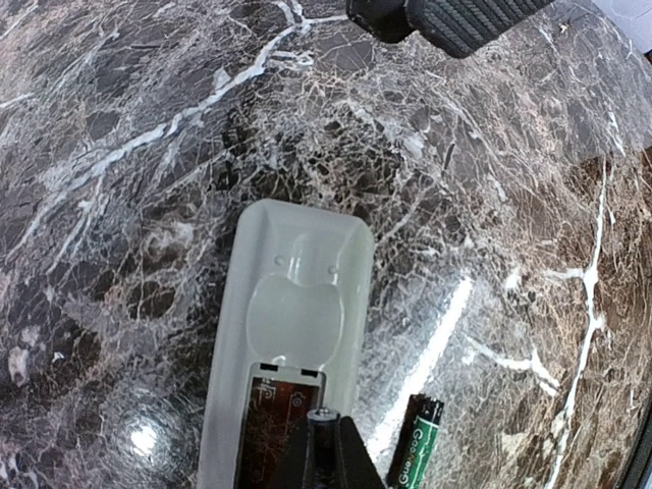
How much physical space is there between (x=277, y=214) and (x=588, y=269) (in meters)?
0.179

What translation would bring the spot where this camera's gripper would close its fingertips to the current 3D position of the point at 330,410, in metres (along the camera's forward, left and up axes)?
(0.002, -0.001, 0.006)

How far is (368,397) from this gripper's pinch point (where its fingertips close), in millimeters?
38

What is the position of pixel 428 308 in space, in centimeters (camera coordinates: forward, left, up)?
(13.9, -4.6, -2.6)

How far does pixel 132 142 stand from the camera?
132 millimetres

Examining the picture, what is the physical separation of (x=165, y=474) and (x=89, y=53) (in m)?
0.202

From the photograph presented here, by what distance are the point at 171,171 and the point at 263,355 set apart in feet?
0.271

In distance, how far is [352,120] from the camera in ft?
0.503

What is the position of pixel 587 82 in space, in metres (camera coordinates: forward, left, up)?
(0.211, -0.227, 0.138)

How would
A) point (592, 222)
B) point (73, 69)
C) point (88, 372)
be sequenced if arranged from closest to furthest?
1. point (88, 372)
2. point (73, 69)
3. point (592, 222)

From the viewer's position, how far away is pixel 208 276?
0.414 feet

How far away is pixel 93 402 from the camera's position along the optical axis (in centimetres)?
10.6

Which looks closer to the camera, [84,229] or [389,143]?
[84,229]

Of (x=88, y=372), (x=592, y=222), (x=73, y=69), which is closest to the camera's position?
(x=88, y=372)

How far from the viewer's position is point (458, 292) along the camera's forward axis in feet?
0.469

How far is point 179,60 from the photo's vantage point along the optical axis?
14.6cm

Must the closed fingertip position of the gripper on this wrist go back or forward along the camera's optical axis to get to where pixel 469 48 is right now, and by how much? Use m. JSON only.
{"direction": "back", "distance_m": 0.038}

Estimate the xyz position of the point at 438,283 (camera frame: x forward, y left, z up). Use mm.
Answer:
(142, -51, -16)

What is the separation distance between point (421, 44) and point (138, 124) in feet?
0.524

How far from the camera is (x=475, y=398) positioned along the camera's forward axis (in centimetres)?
13.3

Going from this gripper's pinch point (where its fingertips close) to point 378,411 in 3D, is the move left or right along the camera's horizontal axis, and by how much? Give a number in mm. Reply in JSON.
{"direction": "right", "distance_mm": 21}

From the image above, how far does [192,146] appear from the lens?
0.137m

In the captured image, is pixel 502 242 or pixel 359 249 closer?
pixel 359 249

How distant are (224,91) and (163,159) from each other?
0.043 metres

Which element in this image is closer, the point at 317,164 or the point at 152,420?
the point at 152,420

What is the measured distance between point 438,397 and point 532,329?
6.1 cm

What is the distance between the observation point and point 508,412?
0.134 metres
